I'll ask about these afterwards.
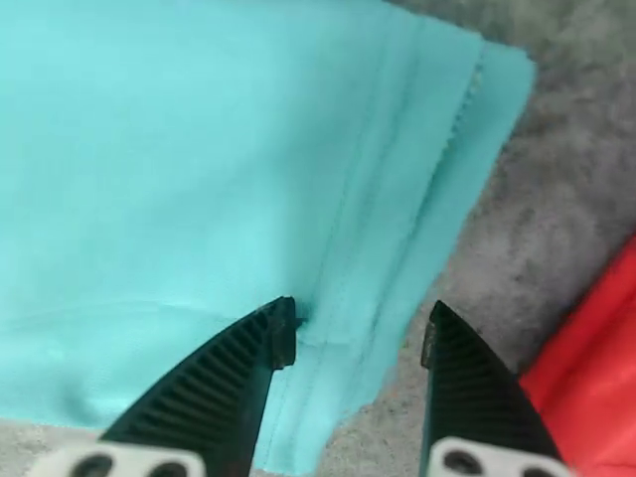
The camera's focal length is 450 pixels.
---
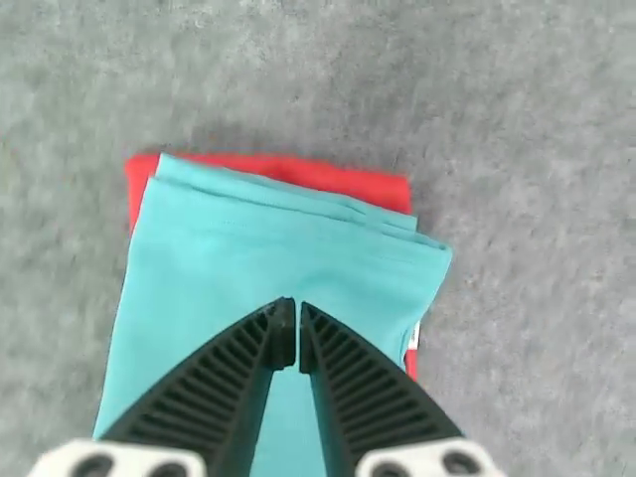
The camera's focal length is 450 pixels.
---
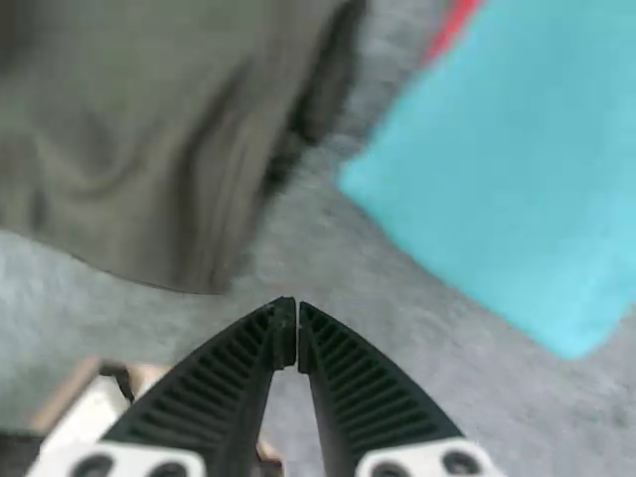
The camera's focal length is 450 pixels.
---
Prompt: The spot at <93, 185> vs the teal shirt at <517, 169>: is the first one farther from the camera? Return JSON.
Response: {"value": true}

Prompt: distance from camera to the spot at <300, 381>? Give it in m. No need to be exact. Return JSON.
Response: {"value_m": 0.26}

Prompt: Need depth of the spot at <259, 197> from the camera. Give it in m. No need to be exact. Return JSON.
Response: {"value_m": 0.23}

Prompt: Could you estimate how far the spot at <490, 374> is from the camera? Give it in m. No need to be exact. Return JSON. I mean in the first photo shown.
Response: {"value_m": 0.10}

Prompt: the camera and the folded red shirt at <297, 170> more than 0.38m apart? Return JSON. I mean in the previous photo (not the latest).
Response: {"value": false}

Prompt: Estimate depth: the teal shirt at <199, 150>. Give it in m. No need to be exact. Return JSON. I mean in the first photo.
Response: {"value_m": 0.12}

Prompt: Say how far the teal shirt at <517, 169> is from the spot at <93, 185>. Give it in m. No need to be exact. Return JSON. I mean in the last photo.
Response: {"value_m": 0.20}

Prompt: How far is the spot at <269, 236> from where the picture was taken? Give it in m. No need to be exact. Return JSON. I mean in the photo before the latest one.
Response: {"value_m": 0.20}

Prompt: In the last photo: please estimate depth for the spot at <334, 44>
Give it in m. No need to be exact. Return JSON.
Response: {"value_m": 0.21}

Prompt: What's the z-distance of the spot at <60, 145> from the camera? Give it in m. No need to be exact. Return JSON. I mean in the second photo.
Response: {"value_m": 0.23}

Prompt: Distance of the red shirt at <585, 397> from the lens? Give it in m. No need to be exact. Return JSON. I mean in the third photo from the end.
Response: {"value_m": 0.14}

